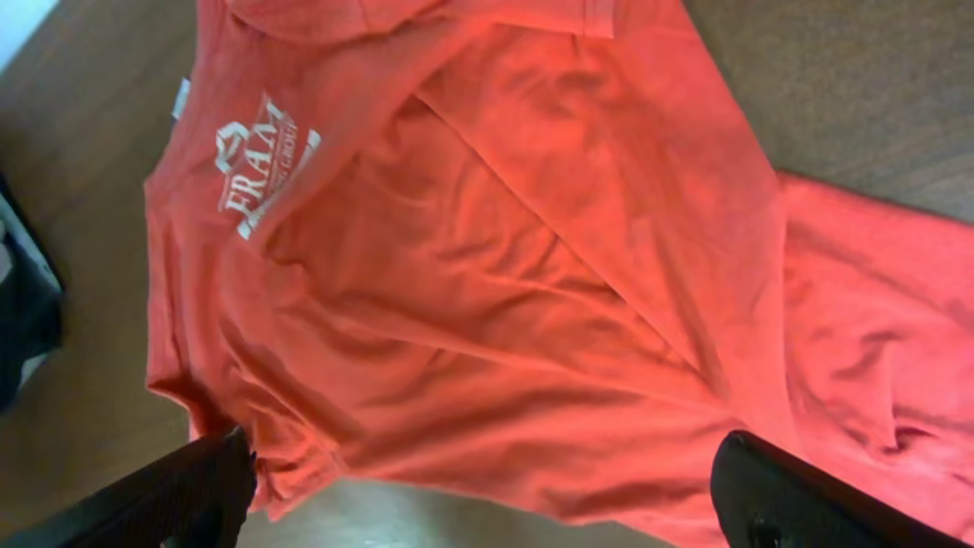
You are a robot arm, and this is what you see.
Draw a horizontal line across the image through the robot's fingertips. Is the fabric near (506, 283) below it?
No.
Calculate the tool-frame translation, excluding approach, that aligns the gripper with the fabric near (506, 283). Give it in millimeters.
Right by 13 millimeters, down by 66 millimeters.
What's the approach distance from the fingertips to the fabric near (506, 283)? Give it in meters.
Around 0.211 meters.
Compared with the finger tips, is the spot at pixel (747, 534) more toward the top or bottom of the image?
Bottom.
